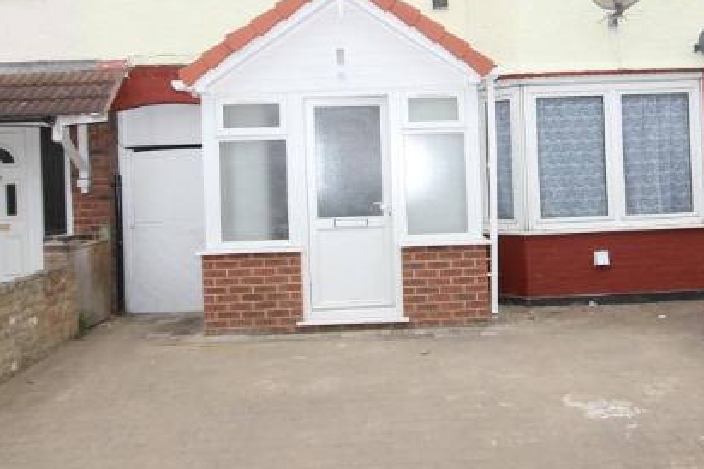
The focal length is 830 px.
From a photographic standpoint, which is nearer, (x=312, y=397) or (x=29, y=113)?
(x=312, y=397)

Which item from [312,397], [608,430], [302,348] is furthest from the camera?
[302,348]

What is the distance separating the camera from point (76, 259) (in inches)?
341

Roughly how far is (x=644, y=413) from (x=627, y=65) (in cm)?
486

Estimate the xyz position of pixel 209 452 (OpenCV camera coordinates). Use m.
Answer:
(-0.82, 1.26, 5.03)

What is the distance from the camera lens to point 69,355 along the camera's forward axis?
302 inches

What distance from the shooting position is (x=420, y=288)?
26.0 feet

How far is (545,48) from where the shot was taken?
889 centimetres

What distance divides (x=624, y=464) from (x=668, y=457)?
278 millimetres

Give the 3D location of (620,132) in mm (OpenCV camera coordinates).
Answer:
(3014, -1148, 8999)

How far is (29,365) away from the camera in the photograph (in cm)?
731

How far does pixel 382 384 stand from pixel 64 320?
356 cm

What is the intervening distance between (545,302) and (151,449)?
512 centimetres

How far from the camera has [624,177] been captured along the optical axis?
9.05 metres

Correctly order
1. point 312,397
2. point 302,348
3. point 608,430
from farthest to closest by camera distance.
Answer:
1. point 302,348
2. point 312,397
3. point 608,430

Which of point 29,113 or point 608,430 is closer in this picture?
point 608,430

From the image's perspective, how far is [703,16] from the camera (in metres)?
8.97

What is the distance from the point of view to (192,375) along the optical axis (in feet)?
22.1

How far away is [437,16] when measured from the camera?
9.40 meters

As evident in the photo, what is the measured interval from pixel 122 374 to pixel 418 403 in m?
2.59

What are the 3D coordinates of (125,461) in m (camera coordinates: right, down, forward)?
(-1.29, 1.29, 4.99)

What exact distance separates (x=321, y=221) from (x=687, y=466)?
425 centimetres

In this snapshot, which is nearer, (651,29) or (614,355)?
(614,355)
